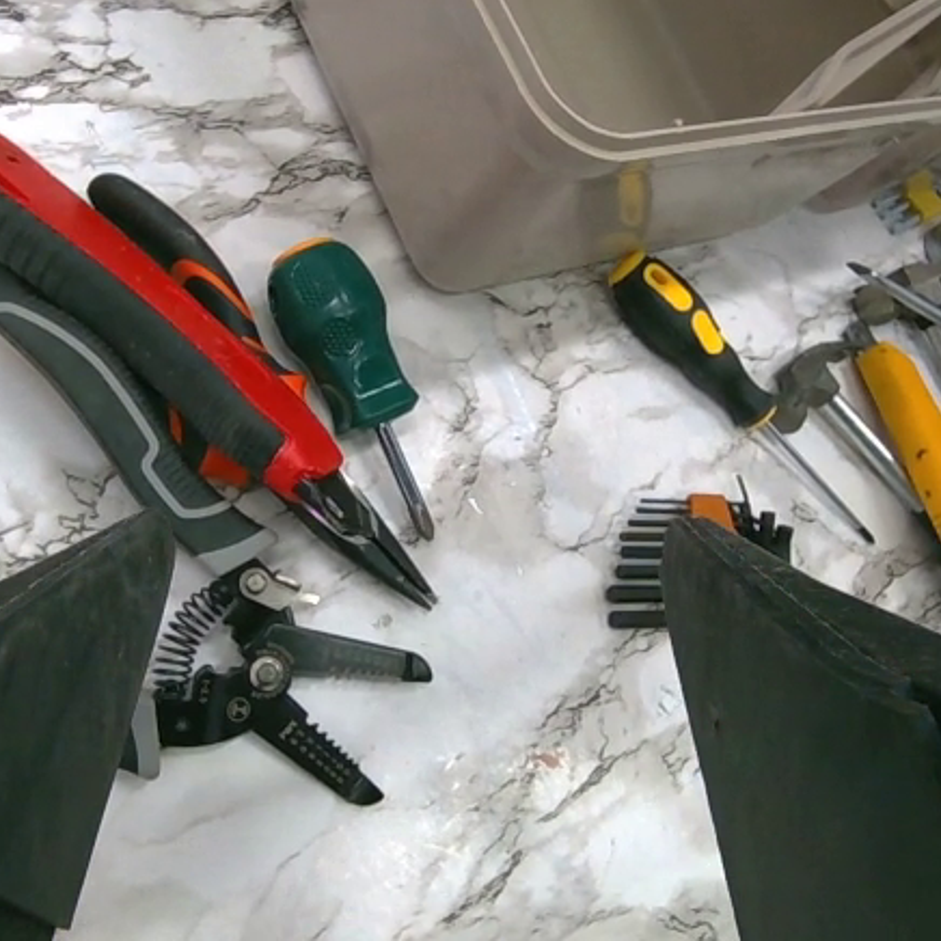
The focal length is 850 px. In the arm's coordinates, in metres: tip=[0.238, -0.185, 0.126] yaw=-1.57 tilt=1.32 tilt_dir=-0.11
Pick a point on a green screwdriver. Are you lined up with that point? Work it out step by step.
Green screwdriver: pixel (337, 326)
Going straight down, the gripper lands at: (291, 635)
Error right in the picture ≈ 0.003 m
Error up in the picture ≈ 0.089 m
Picture right, in the arm's axes = (cos(yaw), sin(yaw)) = (cos(-1.57), sin(-1.57)) = (0.001, -1.000)
Picture up, in the arm's axes = (-sin(yaw), cos(yaw)) = (1.000, 0.001)
Move = error right · picture right + error up · picture up = 0.003 · (0.001, -1.000) + 0.089 · (1.000, 0.001) = (0.089, -0.003) m
Target = tip + move = (0.238, -0.185) + (0.089, -0.003) = (0.327, -0.188) m
Distance to move = √(0.089² + (-0.003)²) = 0.089 m
Lined up (within 0.02 m)? 0.089 ≥ 0.02, so no
